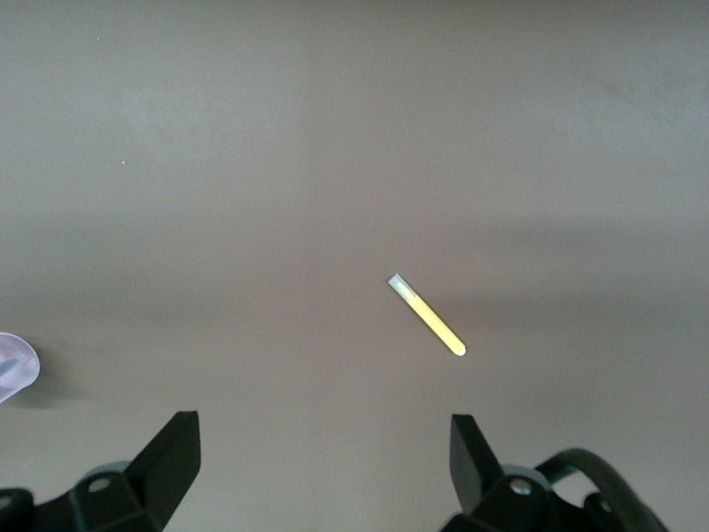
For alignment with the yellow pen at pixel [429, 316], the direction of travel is right.
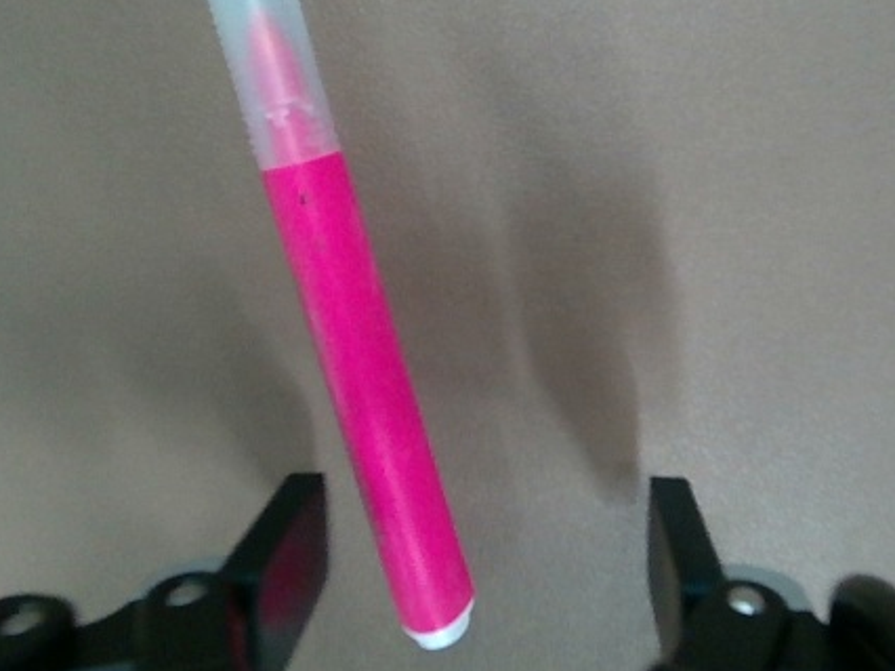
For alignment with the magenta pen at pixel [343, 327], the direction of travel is left.
